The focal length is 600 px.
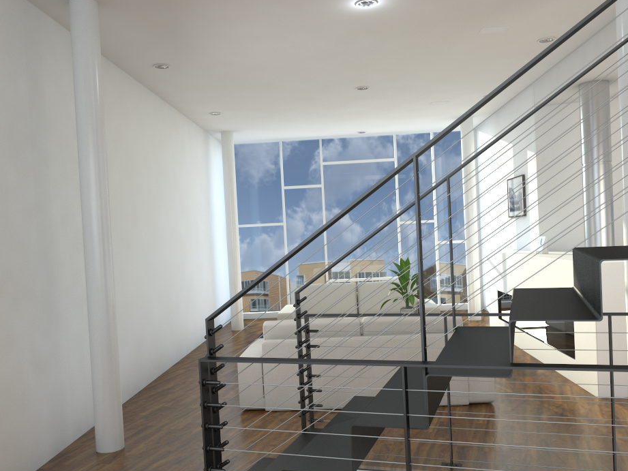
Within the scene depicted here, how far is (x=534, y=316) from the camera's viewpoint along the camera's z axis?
70.2 inches

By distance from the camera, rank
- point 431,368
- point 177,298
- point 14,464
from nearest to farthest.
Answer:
point 431,368 < point 14,464 < point 177,298

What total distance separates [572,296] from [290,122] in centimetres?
509

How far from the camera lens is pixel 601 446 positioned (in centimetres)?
294

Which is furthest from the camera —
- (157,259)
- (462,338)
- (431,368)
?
(157,259)

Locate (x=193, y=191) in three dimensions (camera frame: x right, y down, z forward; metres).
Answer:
(-1.29, -0.48, 6.51)

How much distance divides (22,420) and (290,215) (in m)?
5.64

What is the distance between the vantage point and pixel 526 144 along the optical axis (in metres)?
6.00

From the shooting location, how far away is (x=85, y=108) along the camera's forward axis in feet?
10.4

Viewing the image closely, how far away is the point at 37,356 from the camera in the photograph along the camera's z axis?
121 inches

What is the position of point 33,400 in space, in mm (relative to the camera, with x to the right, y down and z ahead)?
(-1405, 825, 2991)

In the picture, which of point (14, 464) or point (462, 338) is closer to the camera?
point (462, 338)

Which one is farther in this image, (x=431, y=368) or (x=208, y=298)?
(x=208, y=298)

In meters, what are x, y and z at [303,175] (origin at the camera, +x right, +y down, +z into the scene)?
(-0.14, -0.82, 8.29)

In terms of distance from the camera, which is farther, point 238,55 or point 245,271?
point 245,271

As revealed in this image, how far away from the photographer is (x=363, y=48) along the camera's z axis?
14.1 feet

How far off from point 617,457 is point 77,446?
9.12 ft

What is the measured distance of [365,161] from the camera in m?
8.22

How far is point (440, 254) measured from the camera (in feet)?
26.9

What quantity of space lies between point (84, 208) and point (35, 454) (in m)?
1.27

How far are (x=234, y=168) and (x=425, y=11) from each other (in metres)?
4.04

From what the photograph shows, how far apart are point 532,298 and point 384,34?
2.42 meters

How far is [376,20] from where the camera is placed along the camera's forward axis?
3.75 meters
